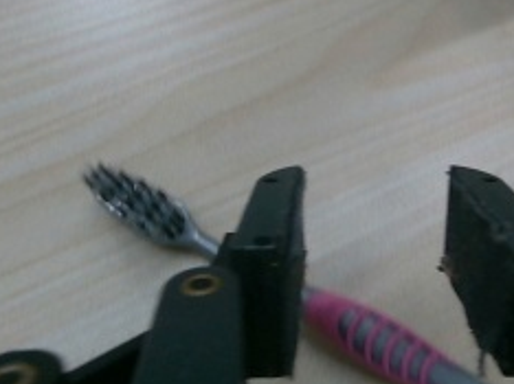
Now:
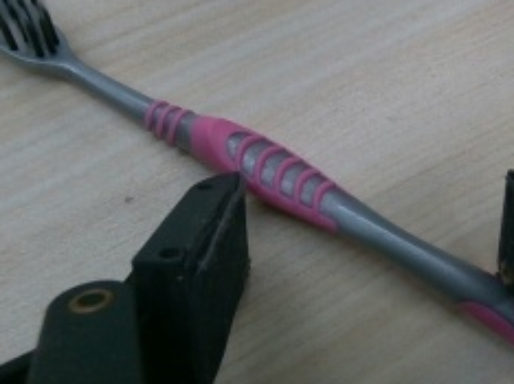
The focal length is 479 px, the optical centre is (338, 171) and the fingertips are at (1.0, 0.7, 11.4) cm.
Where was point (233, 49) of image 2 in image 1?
[345, 203]
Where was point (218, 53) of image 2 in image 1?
[331, 207]
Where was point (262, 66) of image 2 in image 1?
[370, 219]
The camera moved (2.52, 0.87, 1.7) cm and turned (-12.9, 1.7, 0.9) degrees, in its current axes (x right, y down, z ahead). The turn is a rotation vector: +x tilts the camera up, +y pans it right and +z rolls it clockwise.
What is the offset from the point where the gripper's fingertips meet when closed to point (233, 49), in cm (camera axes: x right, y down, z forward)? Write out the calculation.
Same point in image 1: (345, 203)
Lens distortion: small
With the camera's turn undone = (345, 203) rotated by (12.9, -1.7, -0.9) degrees = (330, 94)
Disparity in x = 330 - 233 = 97 px
Pixels from centre = 330 - 338 = -8 px
Depth = (focal length * move right - pixels from centre * move ahead) / disparity = (479 * 2.52 - (-8) * 1.7) / 97 = (1207.08 - (-13.6)) / 97 = 1220.68 / 97 = 12.6 cm
Right of the camera = (x - centre x) * depth / focal length = (233 - 338) * 12.6 / 479 = -2.8 cm
Down from the camera = (y - centre y) * depth / focal length = (49 - 171) * 12.6 / 479 = -3.2 cm
From the fingertips = (right, down, depth) - fingertips = (-2.8, -3.2, 12.6) - (1.0, 0.7, 11.4) = (-3.8, -3.9, 1.2) cm
If I closed now, would that point be between the fingertips? no
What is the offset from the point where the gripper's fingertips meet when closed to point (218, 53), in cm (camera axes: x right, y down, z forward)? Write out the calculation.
Same point in image 1: (331, 207)
Lens distortion: small
With the camera's turn undone = (331, 207) rotated by (12.9, -1.7, -0.9) degrees = (316, 99)
Disparity in x = 316 - 218 = 98 px
Pixels from centre = 316 - 338 = -22 px
Depth = (focal length * move right - pixels from centre * move ahead) / disparity = (479 * 2.52 - (-22) * 1.7) / 98 = (1207.08 - (-37.4)) / 98 = 1244.48 / 98 = 12.7 cm
Right of the camera = (x - centre x) * depth / focal length = (218 - 338) * 12.7 / 479 = -3.2 cm
Down from the camera = (y - centre y) * depth / focal length = (53 - 171) * 12.7 / 479 = -3.1 cm
From the fingertips = (right, down, depth) - fingertips = (-3.2, -3.1, 12.7) - (1.0, 0.7, 11.4) = (-4.2, -3.8, 1.3) cm
If I closed now, would that point be between the fingertips? no
